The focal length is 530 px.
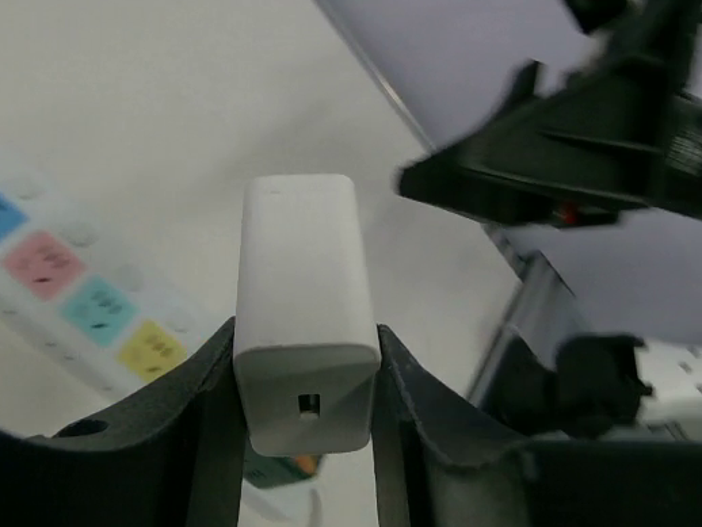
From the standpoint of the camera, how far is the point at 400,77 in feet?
2.510

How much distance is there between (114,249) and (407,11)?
54.9cm

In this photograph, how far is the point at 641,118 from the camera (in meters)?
0.225

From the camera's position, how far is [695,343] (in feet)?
2.454

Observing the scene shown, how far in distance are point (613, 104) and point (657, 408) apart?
1.116 ft

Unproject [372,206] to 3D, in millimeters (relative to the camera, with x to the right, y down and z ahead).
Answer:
(22, -61, 573)

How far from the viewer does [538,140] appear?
0.721 ft

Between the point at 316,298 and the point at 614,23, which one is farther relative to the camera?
the point at 614,23

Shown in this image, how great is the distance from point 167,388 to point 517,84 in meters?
0.295

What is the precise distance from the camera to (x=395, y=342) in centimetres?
12.6

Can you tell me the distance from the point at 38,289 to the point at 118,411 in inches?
10.20

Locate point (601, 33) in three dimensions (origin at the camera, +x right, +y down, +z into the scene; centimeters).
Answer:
(14.1, -13.0, 30.2)

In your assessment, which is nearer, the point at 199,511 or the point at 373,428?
the point at 199,511

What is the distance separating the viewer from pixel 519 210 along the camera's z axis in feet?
1.016

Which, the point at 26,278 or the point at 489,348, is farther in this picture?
the point at 489,348

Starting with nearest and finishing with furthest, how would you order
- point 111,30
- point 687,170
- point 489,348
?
point 687,170 → point 111,30 → point 489,348

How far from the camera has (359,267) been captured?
0.412ft

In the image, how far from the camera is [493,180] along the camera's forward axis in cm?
22.3

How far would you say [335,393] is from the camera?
0.120m

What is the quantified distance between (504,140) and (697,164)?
11.1 cm

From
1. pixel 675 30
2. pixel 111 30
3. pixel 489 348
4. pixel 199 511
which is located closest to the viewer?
pixel 199 511

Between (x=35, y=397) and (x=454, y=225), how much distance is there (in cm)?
49.3

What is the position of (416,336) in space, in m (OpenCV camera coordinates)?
(0.066, 0.074, 0.536)
